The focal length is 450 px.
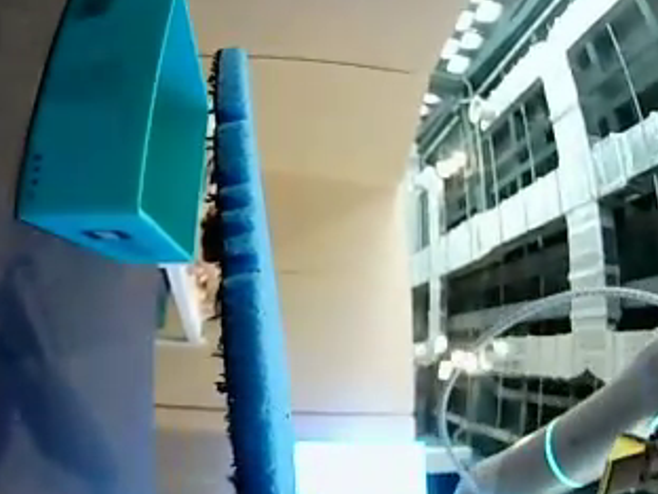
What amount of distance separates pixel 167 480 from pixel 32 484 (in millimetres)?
1913

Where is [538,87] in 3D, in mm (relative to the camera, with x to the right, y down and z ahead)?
(2832, -2253, 5321)

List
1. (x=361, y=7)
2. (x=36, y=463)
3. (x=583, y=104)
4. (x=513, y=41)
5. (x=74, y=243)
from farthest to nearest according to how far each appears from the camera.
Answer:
(x=513, y=41) → (x=583, y=104) → (x=361, y=7) → (x=74, y=243) → (x=36, y=463)

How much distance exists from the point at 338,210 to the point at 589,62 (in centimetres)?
407.7

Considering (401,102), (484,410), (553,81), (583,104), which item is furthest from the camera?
(484,410)

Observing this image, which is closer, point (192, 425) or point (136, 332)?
point (136, 332)

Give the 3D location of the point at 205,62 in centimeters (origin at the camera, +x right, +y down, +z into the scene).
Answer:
(-65.9, -106.8, 230.9)

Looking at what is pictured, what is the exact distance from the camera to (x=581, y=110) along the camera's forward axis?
428.8 centimetres

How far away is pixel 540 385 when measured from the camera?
205.73 inches

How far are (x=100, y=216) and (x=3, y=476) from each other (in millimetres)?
284

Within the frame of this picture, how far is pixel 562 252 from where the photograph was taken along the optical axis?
5043mm

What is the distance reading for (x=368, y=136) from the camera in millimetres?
2739

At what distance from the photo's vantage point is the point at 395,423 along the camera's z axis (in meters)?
2.362

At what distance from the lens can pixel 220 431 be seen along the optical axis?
2.133m

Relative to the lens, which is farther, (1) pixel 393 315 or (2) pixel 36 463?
(1) pixel 393 315

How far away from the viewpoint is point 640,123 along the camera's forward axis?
350.3cm

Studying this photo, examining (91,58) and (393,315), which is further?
(393,315)

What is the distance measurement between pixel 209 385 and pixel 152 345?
134.7 centimetres

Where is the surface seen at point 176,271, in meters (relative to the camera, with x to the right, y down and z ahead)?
(-0.560, 0.079, 1.574)

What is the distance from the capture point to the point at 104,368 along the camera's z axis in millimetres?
646

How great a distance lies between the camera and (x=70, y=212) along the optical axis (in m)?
0.384

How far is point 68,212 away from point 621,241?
16.850ft

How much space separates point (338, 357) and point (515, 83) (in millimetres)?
5021
